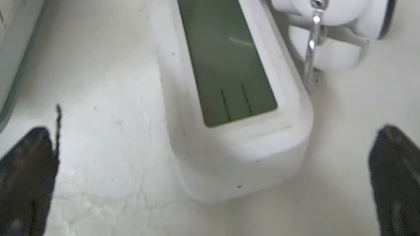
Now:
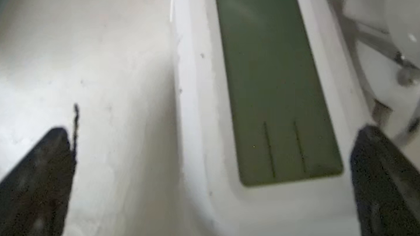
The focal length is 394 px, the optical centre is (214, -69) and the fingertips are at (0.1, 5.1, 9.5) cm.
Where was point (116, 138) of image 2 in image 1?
[128, 142]
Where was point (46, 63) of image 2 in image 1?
[66, 102]
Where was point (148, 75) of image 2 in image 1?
[144, 93]
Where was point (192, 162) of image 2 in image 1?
[170, 121]
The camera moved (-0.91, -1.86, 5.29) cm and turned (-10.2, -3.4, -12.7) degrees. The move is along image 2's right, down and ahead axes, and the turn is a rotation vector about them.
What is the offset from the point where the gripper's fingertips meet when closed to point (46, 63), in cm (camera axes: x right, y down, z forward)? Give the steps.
Same point in image 1: (66, 102)
Lens distortion: small, but non-square pixels can throw off triangulation
Estimated depth ≈ 12.8 cm
Right of the camera ≈ -5.4 cm
Down from the camera ≈ 4.0 cm
From the fingertips = (right, down, depth) - fingertips = (-5.4, 4.0, 12.8) - (0.1, 5.1, 9.5) = (-5.5, -1.1, 3.3) cm
Is that point where the fingertips would close? no
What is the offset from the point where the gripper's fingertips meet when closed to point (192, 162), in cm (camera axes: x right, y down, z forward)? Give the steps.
Same point in image 1: (170, 121)
Lens distortion: small
Without the rotation = (170, 121) rotated by (10.2, 3.4, 12.7) degrees = (165, 30)
Disparity in y = 30 - 162 = -132 px
Pixels from centre = 30 - (-69) = 99 px
Depth = (focal length · move down - pixels from centre · move ahead) / disparity = (394 · (-1.86) - 99 · 5.29) / (-132) = (-732.84 - 523.71) / (-132) = -1256.55 / (-132) = 9.5 cm
Right of the camera ≈ -0.5 cm
Down from the camera ≈ 5.2 cm
From the fingertips = (right, down, depth) - fingertips = (-0.5, 5.2, 9.5) - (0.1, 5.1, 9.5) = (-0.6, 0.1, 0.0) cm
Is that point where the fingertips would close? yes
